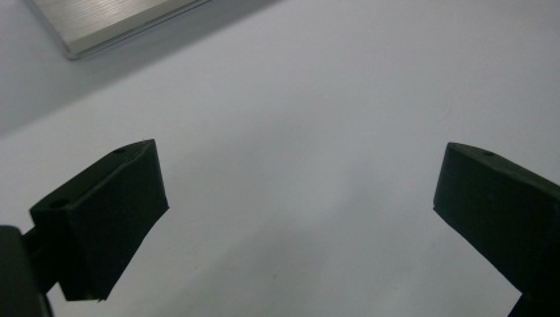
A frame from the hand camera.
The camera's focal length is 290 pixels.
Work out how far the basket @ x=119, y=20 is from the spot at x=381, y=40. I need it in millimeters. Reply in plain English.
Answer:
The spot at x=381, y=40 lies at a distance from the basket @ x=119, y=20 of about 204 millimeters.
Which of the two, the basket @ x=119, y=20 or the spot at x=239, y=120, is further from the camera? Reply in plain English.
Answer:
Depth comparison of the basket @ x=119, y=20 and the spot at x=239, y=120: the farther is the basket @ x=119, y=20.
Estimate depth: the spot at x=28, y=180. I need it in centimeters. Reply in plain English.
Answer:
The distance between the lens and the spot at x=28, y=180 is 16.1 centimeters.
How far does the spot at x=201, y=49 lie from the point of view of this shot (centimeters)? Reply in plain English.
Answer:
The camera is separated from the spot at x=201, y=49 by 22.3 centimeters.
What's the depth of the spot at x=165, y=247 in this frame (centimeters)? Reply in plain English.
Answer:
The camera is separated from the spot at x=165, y=247 by 13.8 centimeters.
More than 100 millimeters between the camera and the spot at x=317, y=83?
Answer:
Yep
